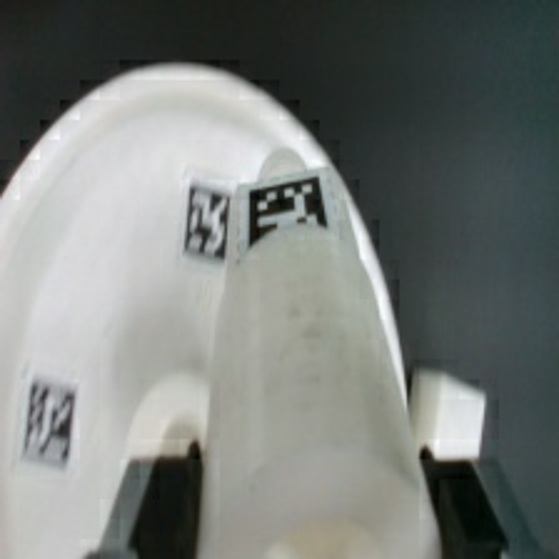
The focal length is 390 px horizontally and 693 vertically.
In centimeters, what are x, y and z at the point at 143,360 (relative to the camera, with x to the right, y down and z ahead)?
(-6.6, 2.3, 18.6)

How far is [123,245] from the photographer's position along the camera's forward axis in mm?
187

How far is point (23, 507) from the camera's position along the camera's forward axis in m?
0.18

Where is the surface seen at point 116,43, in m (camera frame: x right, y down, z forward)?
(-0.082, -0.064, 0.194)

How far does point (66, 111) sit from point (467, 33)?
0.676 feet

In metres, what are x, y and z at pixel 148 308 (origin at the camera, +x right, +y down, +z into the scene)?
(-0.064, 0.009, 0.187)

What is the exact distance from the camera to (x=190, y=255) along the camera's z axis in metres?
0.19

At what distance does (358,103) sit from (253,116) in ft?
0.18

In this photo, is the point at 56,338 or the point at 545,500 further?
the point at 545,500

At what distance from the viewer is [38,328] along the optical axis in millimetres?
181

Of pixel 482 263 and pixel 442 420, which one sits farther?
pixel 482 263

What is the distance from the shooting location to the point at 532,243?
0.690ft

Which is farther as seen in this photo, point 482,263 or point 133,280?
point 482,263

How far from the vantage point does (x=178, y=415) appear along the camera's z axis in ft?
0.61

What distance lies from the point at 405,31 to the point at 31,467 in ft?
0.71

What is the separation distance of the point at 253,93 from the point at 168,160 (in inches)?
1.77

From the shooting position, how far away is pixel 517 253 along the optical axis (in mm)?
209

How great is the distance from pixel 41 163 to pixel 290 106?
0.12 m

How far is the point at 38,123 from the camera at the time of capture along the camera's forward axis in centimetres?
18.9

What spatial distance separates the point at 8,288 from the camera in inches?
7.08

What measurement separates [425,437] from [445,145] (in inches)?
3.43
